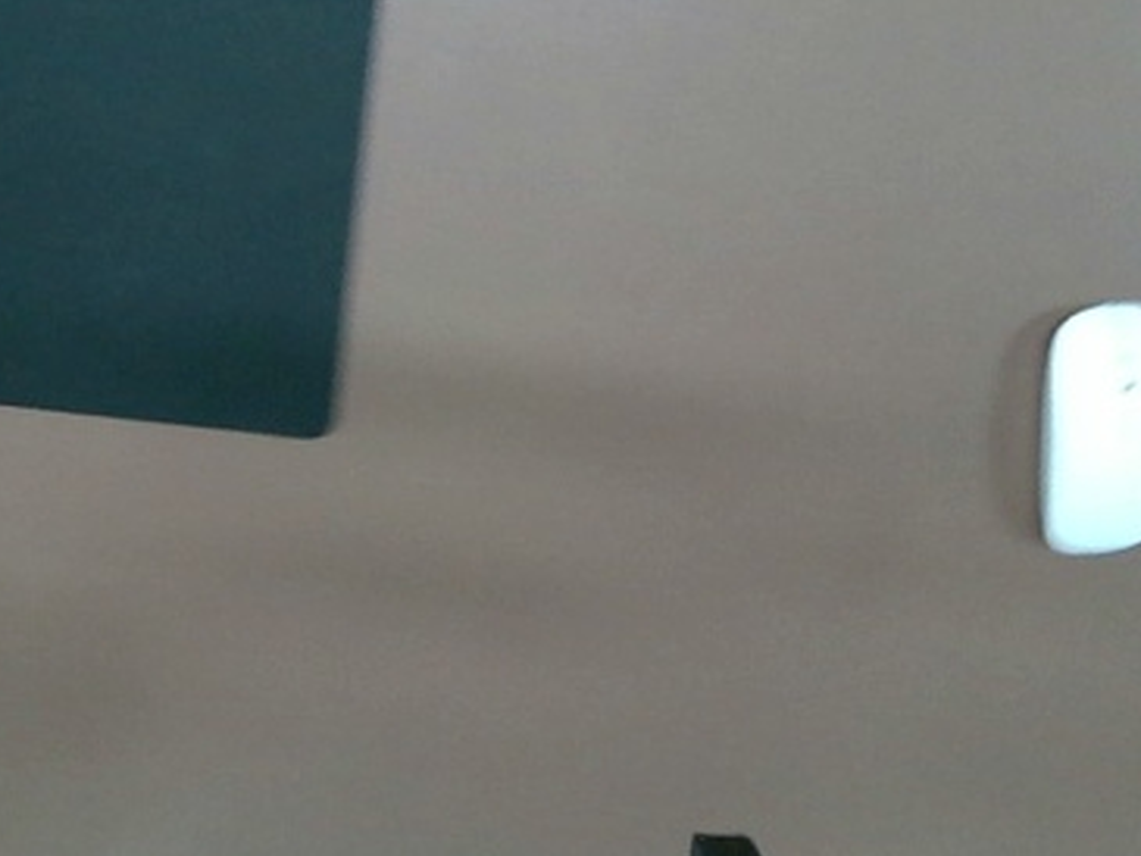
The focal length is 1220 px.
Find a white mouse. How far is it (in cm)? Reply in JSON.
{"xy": [1120, 360], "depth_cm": 52.1}
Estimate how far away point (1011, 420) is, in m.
0.539
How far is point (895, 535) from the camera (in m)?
0.552
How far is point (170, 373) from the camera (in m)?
0.526
